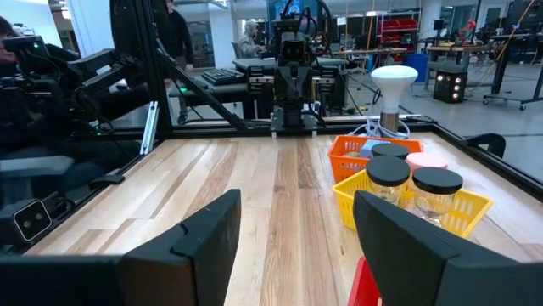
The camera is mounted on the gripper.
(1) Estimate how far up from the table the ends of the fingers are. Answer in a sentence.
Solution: The tool tip's height over the table is 0.186 m.
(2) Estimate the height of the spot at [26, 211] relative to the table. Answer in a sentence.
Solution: Measured up from the table, the spot at [26, 211] is at 0.048 m.
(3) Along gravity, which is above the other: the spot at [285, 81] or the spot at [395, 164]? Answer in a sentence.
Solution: Of the spot at [285, 81] and the spot at [395, 164], the spot at [285, 81] is higher.
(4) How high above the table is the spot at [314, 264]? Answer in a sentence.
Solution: Measured up from the table, the spot at [314, 264] is at 0.000 m.
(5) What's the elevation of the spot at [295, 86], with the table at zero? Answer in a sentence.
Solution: The spot at [295, 86] is 0.160 m above the table.
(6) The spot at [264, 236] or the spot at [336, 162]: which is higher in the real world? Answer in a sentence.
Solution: The one that's higher is the spot at [336, 162].
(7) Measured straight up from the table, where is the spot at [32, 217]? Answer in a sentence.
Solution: Measured up from the table, the spot at [32, 217] is at 0.035 m.
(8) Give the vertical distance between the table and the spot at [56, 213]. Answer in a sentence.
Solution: Relative to the table, the height of the spot at [56, 213] is 0.016 m.
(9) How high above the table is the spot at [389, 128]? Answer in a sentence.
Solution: Measured up from the table, the spot at [389, 128] is at 0.038 m.
